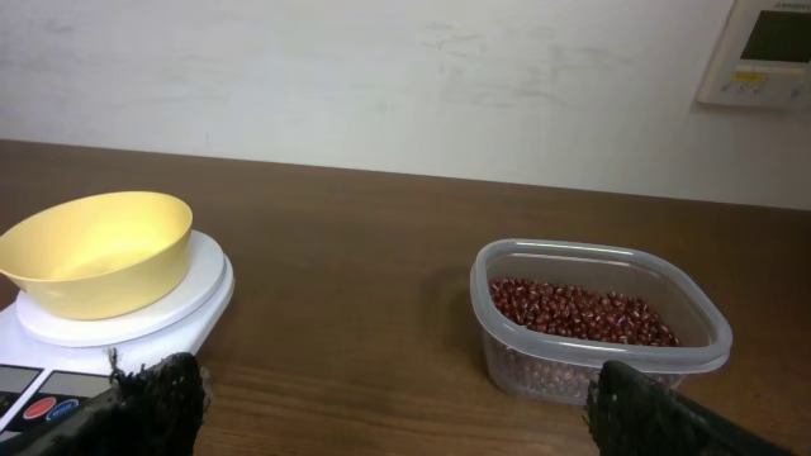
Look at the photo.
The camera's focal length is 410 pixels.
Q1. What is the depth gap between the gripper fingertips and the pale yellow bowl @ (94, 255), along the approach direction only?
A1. 21.9 centimeters.

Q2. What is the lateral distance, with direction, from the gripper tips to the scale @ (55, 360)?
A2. Left: 23.0 centimeters.

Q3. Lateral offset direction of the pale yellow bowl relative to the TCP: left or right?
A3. Left.

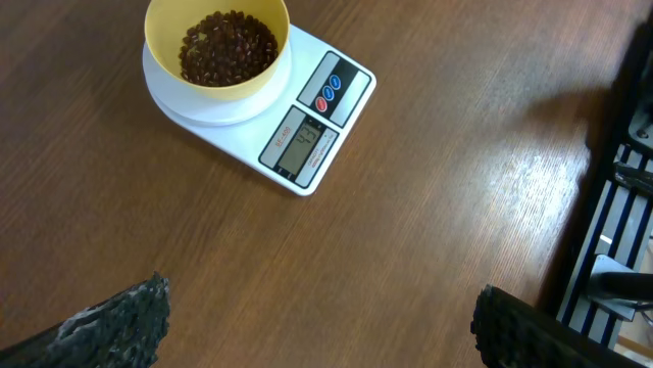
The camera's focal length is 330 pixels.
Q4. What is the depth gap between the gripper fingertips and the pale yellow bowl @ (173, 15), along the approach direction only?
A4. 26.3 centimeters.

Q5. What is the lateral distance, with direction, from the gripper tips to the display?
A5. Left: 2.2 centimeters.

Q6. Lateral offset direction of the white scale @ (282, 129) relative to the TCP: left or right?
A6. Left.

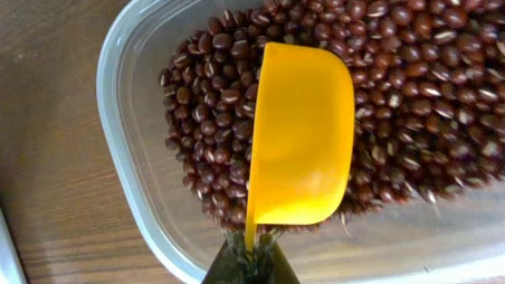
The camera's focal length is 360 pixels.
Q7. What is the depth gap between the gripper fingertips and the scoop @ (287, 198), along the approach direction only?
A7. 0.8 centimeters.

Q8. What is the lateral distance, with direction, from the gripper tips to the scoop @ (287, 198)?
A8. Right: 0.9 centimeters.

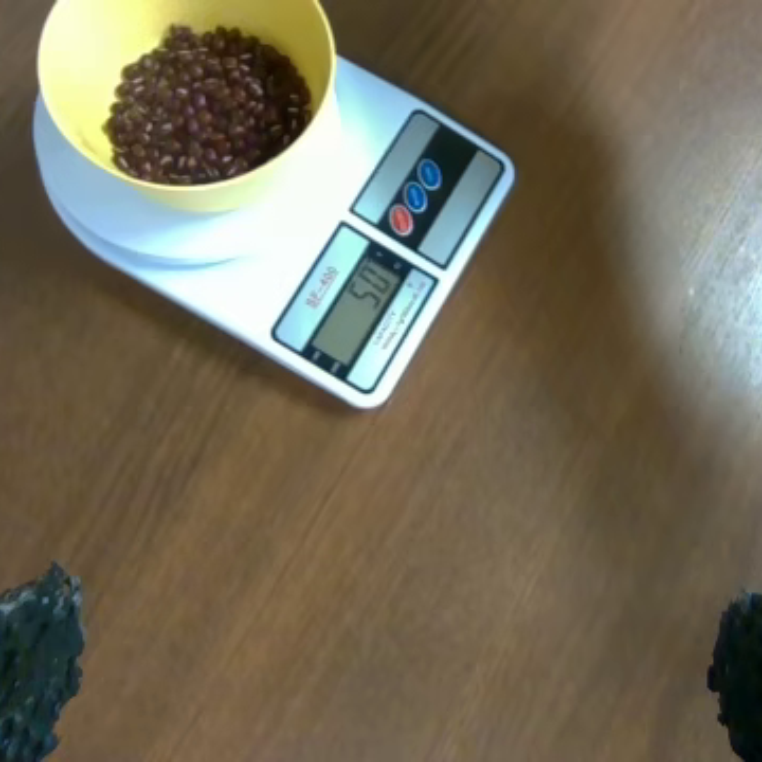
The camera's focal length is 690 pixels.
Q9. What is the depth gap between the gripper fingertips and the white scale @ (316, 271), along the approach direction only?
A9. 24.8 centimeters.

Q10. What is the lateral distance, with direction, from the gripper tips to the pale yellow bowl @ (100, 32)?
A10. Left: 13.6 centimeters.

